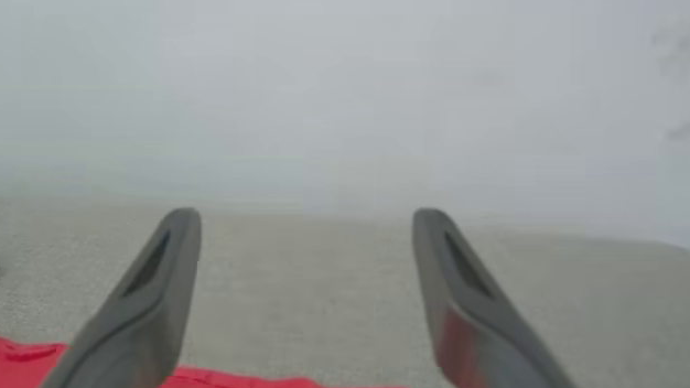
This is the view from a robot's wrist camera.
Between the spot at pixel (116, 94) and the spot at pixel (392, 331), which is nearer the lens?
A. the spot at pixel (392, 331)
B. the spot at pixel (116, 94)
A
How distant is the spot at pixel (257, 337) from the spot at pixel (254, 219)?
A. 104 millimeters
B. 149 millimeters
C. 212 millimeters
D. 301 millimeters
B
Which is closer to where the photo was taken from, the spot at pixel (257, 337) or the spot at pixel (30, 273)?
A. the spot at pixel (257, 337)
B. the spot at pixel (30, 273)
A
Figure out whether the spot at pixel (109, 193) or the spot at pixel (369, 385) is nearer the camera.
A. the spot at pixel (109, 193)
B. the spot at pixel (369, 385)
B
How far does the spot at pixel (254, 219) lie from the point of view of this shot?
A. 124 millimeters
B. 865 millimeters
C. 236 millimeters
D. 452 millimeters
D
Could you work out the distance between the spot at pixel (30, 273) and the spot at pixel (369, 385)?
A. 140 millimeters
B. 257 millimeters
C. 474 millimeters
B
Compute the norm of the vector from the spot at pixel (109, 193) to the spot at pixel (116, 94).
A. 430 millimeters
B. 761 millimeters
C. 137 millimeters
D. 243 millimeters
C
